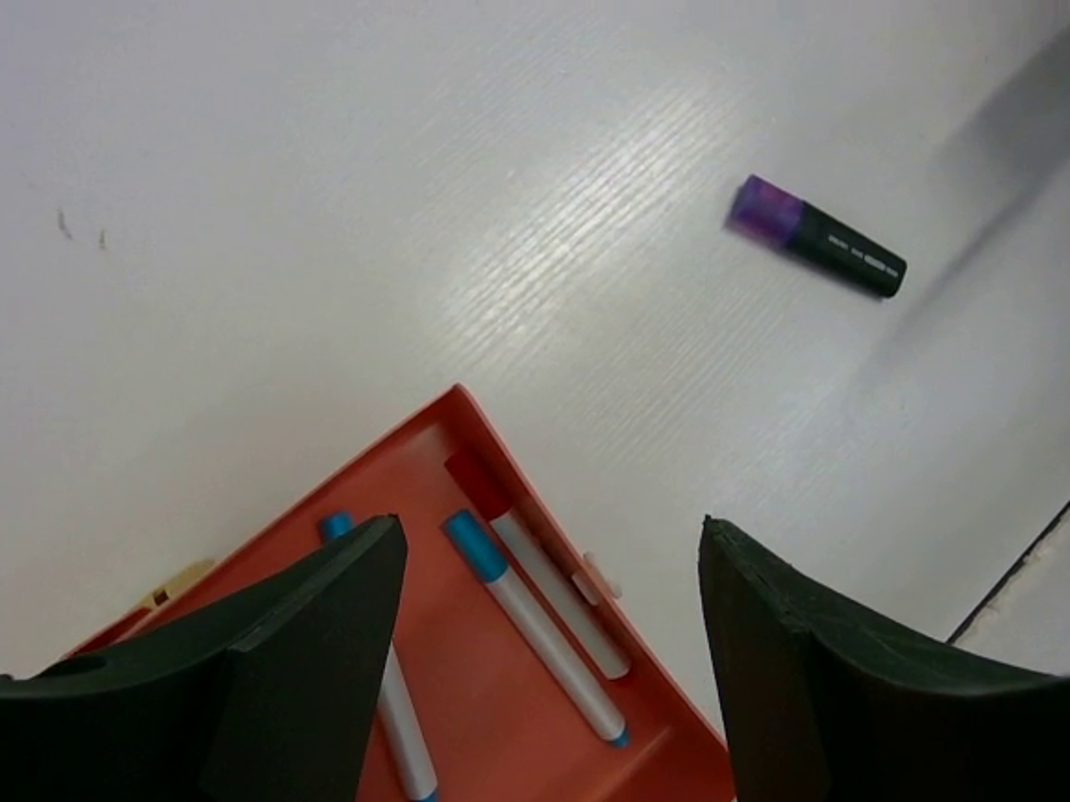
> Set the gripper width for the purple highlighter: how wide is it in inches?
1 inch.
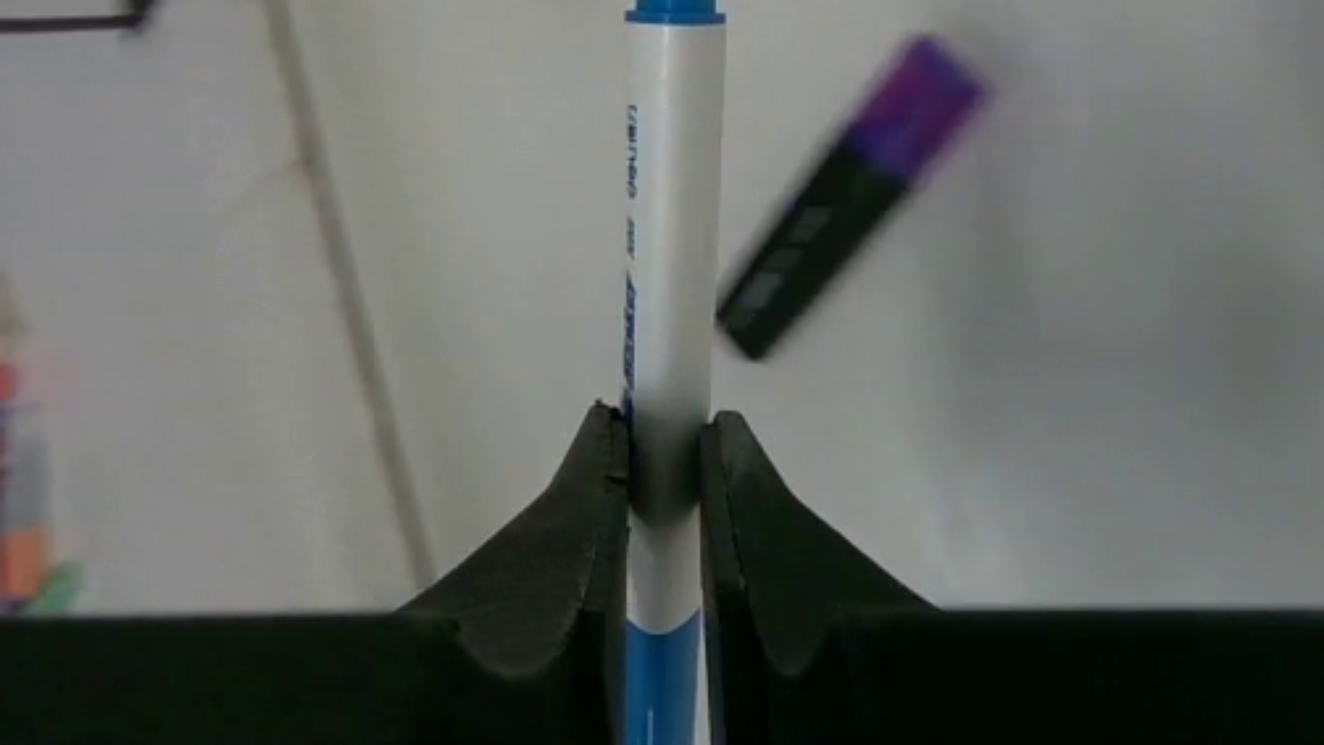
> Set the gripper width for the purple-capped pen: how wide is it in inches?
1 inch.
